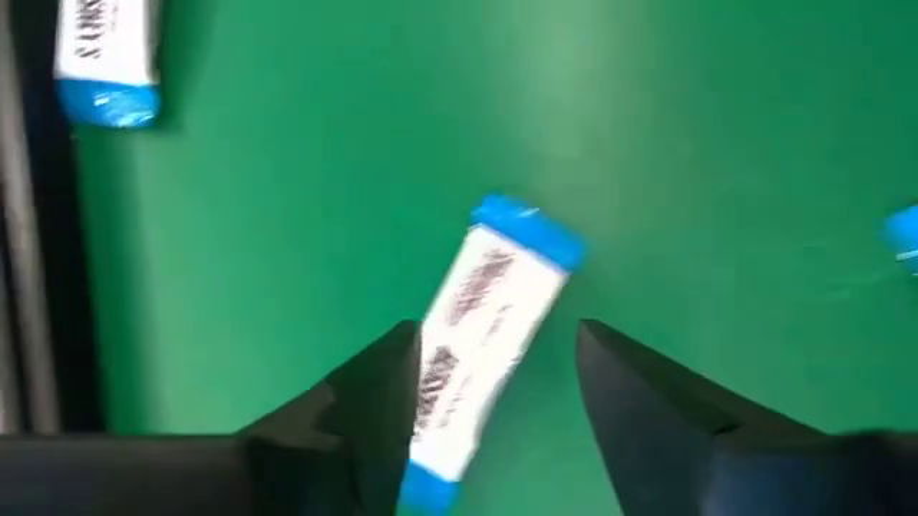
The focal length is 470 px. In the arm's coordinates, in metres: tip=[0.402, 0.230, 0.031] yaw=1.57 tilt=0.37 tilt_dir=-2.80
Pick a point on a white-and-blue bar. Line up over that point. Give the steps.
White-and-blue bar: at (481, 323)
Where the gripper would land: (509, 326)
Error right in the picture ≈ -0.008 m
Error up in the picture ≈ 0.001 m
Picture right, in the arm's axes = (cos(yaw), sin(yaw)) = (cos(1.57), sin(1.57)) = (0.001, 1.000)
Picture up, in the arm's axes = (-sin(yaw), cos(yaw)) = (-1.000, 0.001)
Move = error right * picture right + error up * picture up = -0.008 * (0.001, 1.000) + 0.001 * (-1.000, 0.001) = (-0.001, -0.008) m
New position = tip + move = (0.402, 0.230) + (-0.001, -0.008) = (0.401, 0.222) m
Distance to move = sqrt((-0.001)^2 + (-0.008)^2) = 0.008 m
Lined up to begin with (within 0.02 m)? 0.008 < 0.02, so yes
